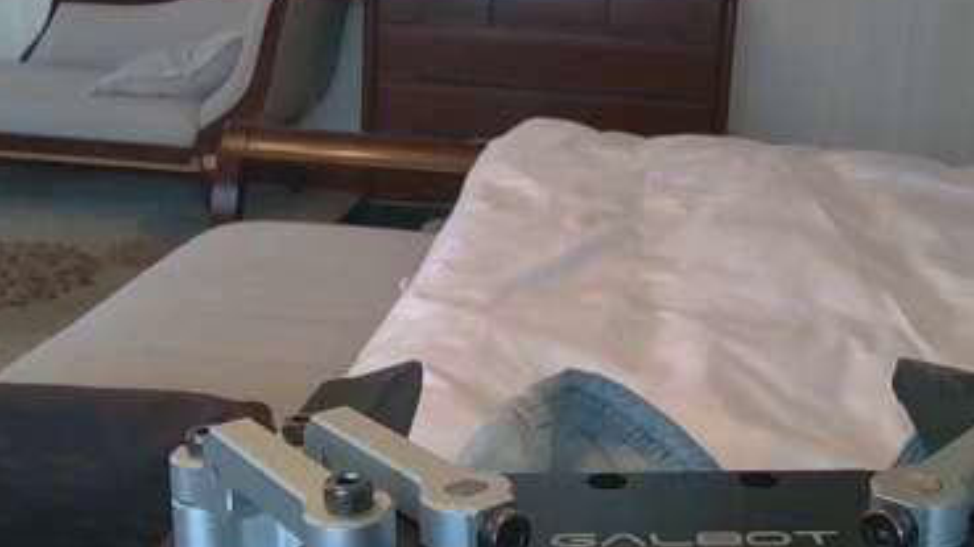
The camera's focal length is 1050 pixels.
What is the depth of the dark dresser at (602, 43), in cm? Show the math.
Physical span ≈ 113.9 cm
Edges: (365, 43), (732, 43)
Span in pixels = 732 - 365 = 367 px
Distance = focal length * physical span / span in pixels = 1050 * 113.9 / 367 = 325.9 cm
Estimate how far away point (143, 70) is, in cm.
310.6
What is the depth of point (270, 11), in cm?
295.8
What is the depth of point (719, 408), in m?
0.729
